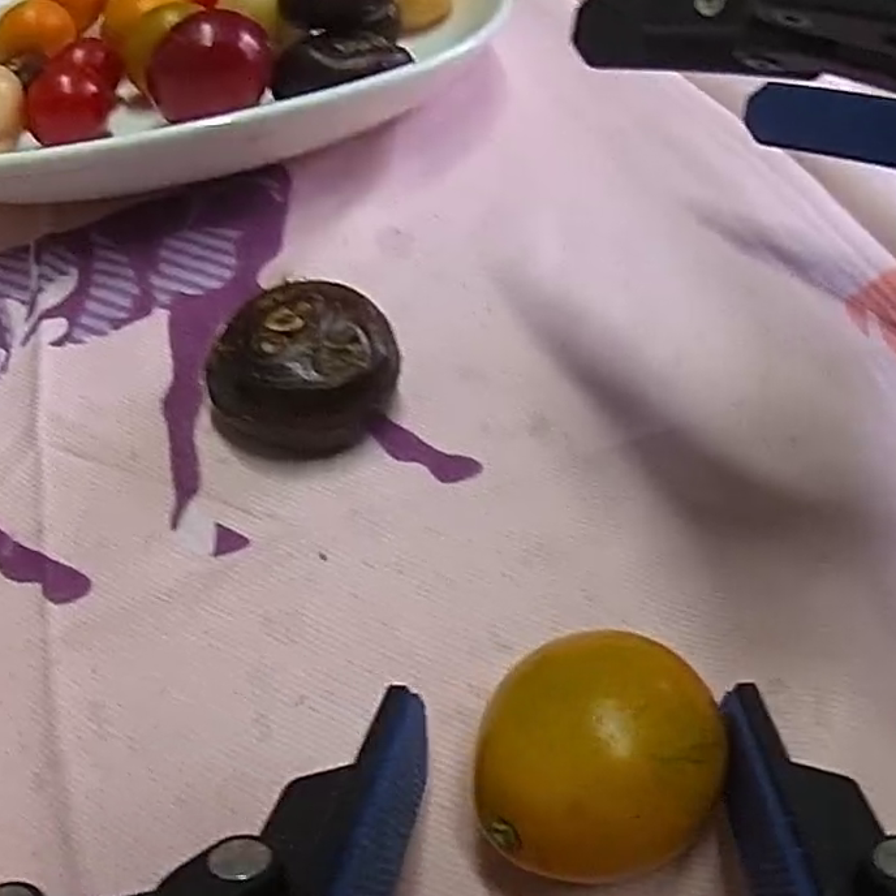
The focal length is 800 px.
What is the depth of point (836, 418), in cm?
18.7
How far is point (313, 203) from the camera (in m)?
0.216
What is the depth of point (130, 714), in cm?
12.4
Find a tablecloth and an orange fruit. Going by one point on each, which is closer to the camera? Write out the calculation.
Tablecloth: pixel (580, 279), depth ≈ 21.1 cm
Orange fruit: pixel (601, 756), depth ≈ 10.5 cm
Depths: 10.5 < 21.1
Closer: orange fruit
